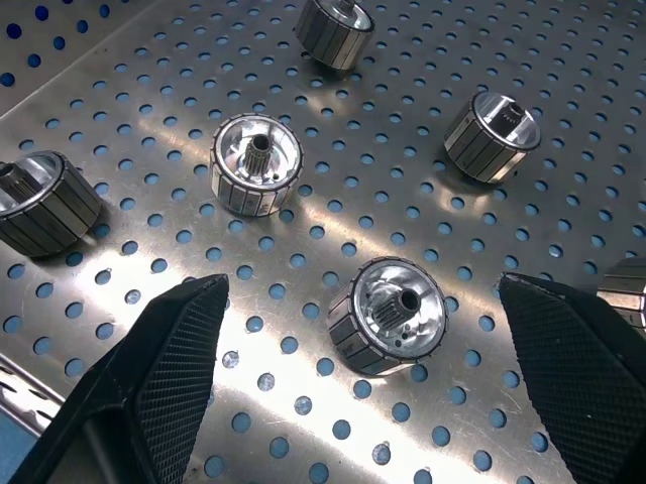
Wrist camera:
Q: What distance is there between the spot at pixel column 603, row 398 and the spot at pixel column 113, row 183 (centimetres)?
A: About 19.2 cm.
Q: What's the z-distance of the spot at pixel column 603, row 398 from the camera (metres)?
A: About 0.066 m.
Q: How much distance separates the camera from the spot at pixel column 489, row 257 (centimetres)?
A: About 18.8 cm.
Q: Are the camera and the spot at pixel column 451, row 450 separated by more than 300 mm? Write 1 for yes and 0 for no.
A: 0
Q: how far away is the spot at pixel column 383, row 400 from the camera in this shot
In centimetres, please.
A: About 15.3 cm.
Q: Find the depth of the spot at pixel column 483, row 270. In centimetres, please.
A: About 18.4 cm.
